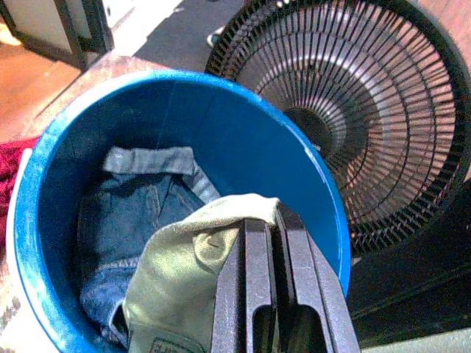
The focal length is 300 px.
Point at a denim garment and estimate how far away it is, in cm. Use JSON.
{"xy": [137, 212], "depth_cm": 37.7}
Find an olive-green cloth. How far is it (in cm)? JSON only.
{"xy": [184, 283], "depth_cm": 12.1}
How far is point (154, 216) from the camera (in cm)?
38.8
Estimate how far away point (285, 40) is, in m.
0.375
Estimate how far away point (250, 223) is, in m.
0.091
